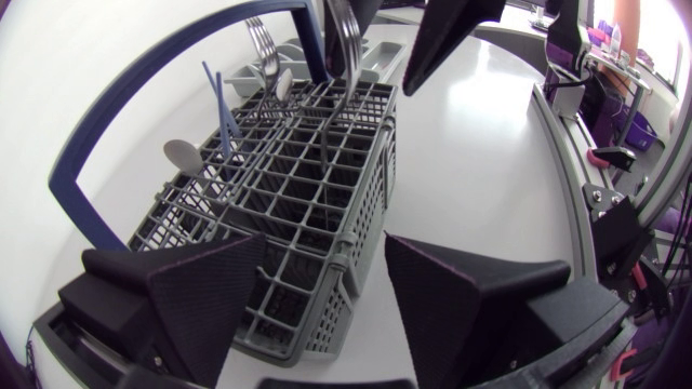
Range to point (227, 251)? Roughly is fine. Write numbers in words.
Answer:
seven centimetres
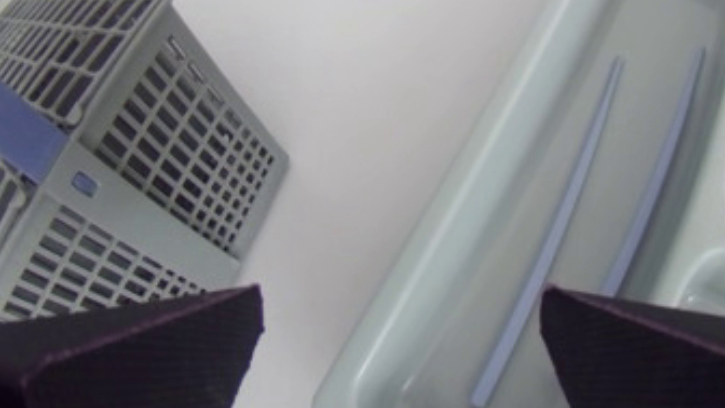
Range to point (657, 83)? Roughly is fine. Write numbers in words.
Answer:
twenty centimetres
